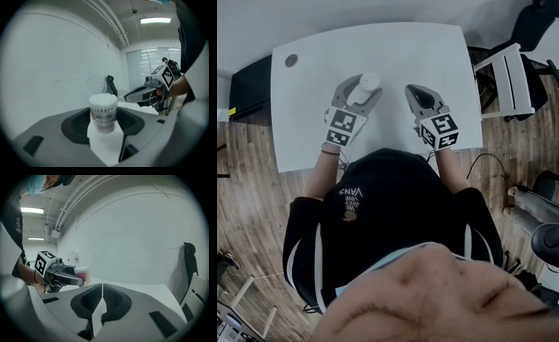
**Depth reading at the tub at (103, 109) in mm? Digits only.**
67

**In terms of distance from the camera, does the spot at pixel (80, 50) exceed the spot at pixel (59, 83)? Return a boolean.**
True

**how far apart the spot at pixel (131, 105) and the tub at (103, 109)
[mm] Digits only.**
471

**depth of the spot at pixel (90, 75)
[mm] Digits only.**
819

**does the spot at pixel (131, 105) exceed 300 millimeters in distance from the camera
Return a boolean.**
True

